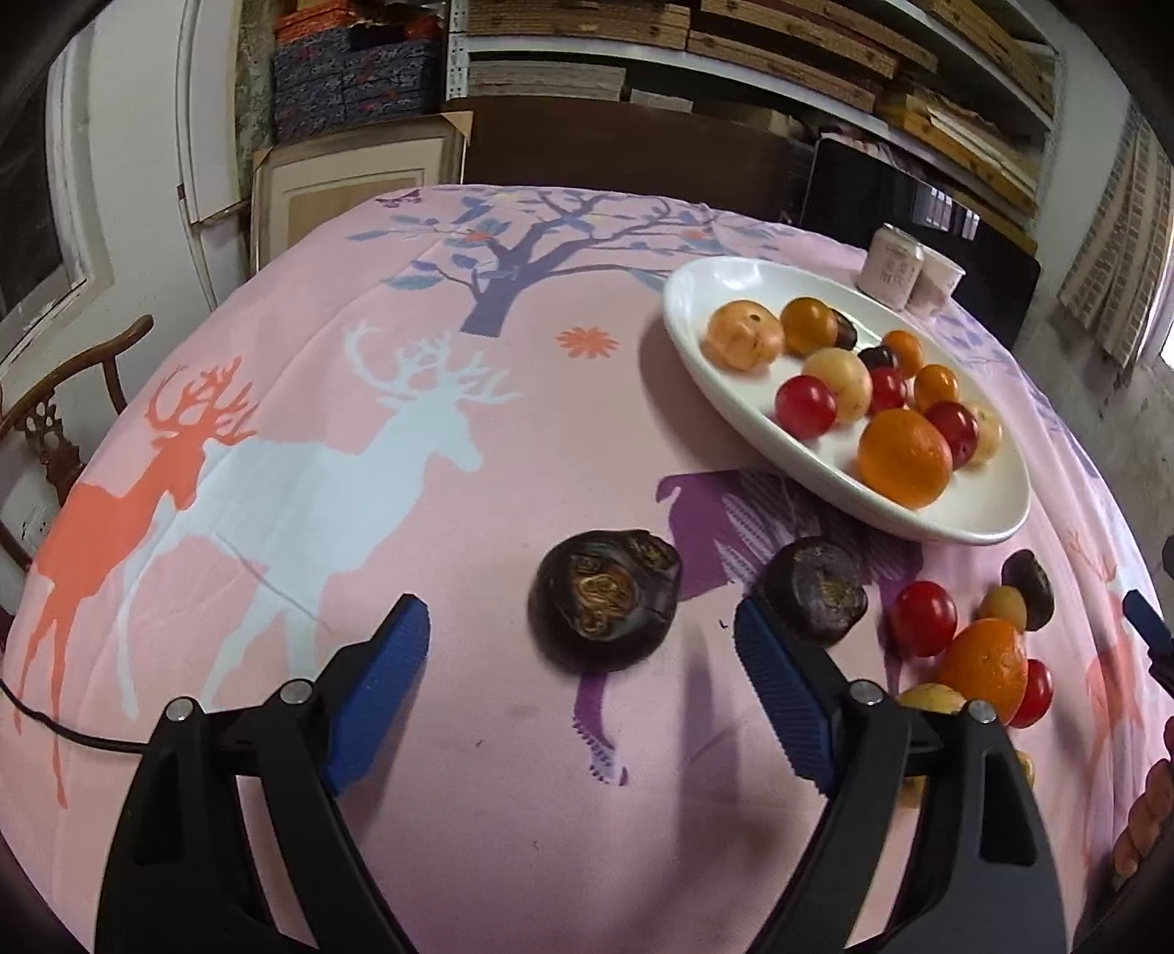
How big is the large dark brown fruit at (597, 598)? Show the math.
Real span ≈ 4.2 cm
Edge pixels: (531, 593), (676, 604)
Apparent span = √((676 - 531)² + (604 - 593)²) = 145 px
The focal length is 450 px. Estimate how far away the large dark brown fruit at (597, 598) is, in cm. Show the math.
Distance from the camera = focal length · real span / apparent span = 450 · 4.2 / 145 = 13.0 cm
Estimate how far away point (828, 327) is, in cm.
23.1
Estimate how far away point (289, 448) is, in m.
0.165
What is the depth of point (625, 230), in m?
0.400
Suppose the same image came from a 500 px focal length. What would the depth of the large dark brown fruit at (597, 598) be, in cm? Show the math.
Distance from the camera = focal length · real span / apparent span = 500 · 4.2 / 145 = 14.5 cm
